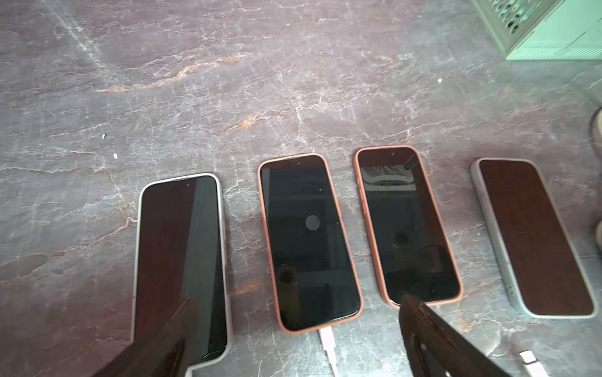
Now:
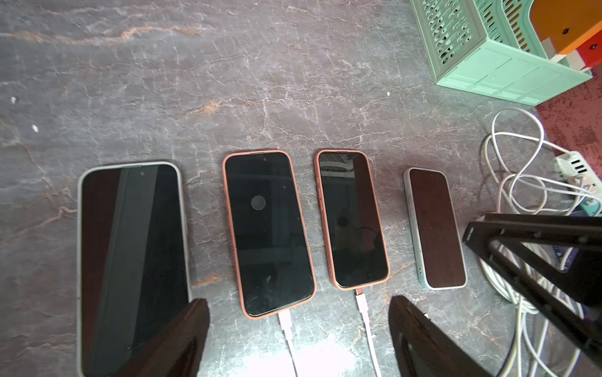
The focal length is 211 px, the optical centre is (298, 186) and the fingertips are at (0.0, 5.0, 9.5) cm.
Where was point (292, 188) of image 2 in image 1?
[329, 191]
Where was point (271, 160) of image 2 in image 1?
[307, 165]
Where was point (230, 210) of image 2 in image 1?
[265, 217]
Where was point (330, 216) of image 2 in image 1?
[375, 220]
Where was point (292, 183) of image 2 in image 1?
[328, 186]
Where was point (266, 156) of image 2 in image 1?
[300, 160]
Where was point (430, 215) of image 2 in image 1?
[517, 215]
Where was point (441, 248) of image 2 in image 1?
[542, 259]
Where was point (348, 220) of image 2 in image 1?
[408, 236]
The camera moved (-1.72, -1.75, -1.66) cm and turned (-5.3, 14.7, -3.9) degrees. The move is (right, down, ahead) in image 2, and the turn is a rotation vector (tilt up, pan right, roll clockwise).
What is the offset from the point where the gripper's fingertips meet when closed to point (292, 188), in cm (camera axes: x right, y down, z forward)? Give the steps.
Match in image 1: (329, 191)
Lens distortion: small
With the camera's turn undone = (329, 191) rotated by (5.3, -14.7, 3.9) degrees = (275, 172)
Disparity in x = 275 - 292 = -17 px
Pixels from centre = 275 - 298 = -23 px
Depth = (focal length * move right - pixels from centre * move ahead) / disparity = (211 * (-1.72) - (-23) * (-1.66)) / (-17) = (-362.92 - 38.18) / (-17) = -401.1 / (-17) = 23.6 cm
Right of the camera = (x - centre x) * depth / focal length = (292 - 298) * 23.6 / 211 = -0.7 cm
Down from the camera = (y - centre y) * depth / focal length = (188 - 186) * 23.6 / 211 = 0.2 cm
Offset = (right, down, depth) - fingertips = (-0.7, 0.2, 23.6) - (0.0, 5.0, 9.5) = (-0.7, -4.8, 14.1) cm
Between the fingers? no
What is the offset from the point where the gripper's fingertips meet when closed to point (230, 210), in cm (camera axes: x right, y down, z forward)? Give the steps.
Match in image 1: (265, 217)
Lens distortion: small
With the camera's turn undone = (265, 217) rotated by (5.3, -14.7, 3.9) degrees = (205, 194)
Disparity in x = 205 - 230 = -25 px
Pixels from centre = 205 - 298 = -93 px
Depth = (focal length * move right - pixels from centre * move ahead) / disparity = (211 * (-1.72) - (-93) * (-1.66)) / (-25) = (-362.92 - 154.38) / (-25) = -517.3 / (-25) = 20.7 cm
Right of the camera: about -6.7 cm
Down from the camera: about 2.2 cm
Offset = (right, down, depth) - fingertips = (-6.7, 2.2, 20.7) - (0.0, 5.0, 9.5) = (-6.7, -2.8, 11.2) cm
Between the fingers? no
